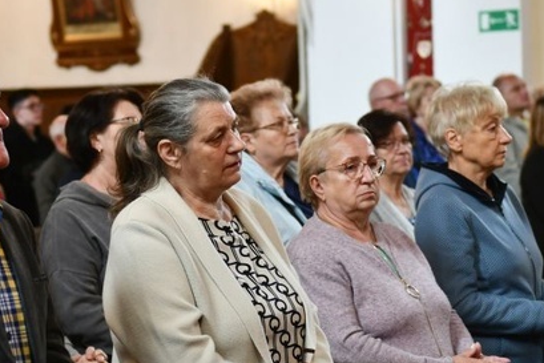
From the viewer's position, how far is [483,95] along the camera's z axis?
4425mm

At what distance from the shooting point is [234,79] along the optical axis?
1414 cm

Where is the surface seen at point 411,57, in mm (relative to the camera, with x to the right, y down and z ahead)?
(884, -783, 9830)

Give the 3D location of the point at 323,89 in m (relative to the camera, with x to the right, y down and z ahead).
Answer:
(0.33, -0.59, 9.94)

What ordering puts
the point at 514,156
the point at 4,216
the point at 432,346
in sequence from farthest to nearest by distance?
1. the point at 514,156
2. the point at 432,346
3. the point at 4,216

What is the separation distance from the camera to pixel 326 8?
32.6ft

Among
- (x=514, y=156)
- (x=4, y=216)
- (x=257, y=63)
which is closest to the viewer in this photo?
(x=4, y=216)

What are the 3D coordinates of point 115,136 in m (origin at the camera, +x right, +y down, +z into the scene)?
(-0.44, -0.13, 4.33)

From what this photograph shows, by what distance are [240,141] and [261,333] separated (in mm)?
416

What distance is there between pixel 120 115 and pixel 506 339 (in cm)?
124

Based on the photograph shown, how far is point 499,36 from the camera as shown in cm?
943

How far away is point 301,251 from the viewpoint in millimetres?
3783

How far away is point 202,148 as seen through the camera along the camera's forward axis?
317cm

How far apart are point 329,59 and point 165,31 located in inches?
221

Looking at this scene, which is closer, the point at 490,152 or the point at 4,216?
the point at 4,216

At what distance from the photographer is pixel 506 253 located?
423 cm

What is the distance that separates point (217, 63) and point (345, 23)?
4.24 metres

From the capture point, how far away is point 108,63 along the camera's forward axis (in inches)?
616

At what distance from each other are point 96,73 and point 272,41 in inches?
98.7

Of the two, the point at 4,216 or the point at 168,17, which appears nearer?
the point at 4,216

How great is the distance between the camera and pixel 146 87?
50.5 ft

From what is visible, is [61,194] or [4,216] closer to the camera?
[4,216]

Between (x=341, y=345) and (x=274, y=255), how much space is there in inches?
19.1
